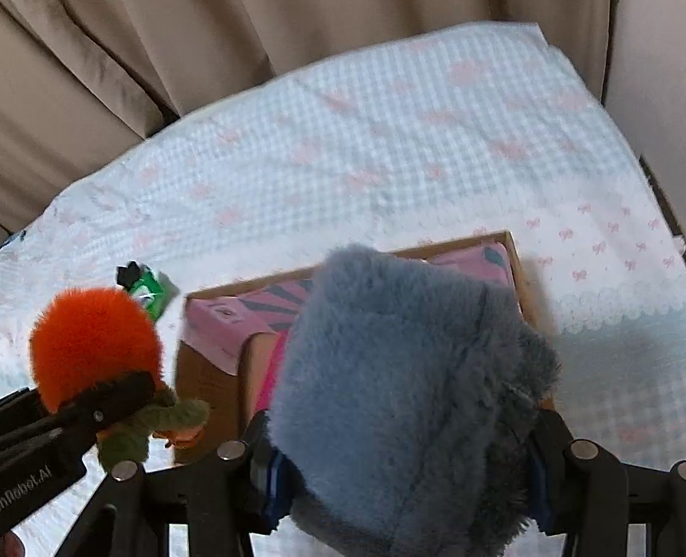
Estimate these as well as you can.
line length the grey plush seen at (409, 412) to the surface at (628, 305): 32 centimeters
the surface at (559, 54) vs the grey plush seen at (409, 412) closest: the grey plush seen at (409, 412)
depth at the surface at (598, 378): 27 centimeters
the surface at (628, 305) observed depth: 28 centimeters
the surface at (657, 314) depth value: 26 centimeters
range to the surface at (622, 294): 28 centimeters
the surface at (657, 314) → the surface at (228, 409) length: 44 centimeters
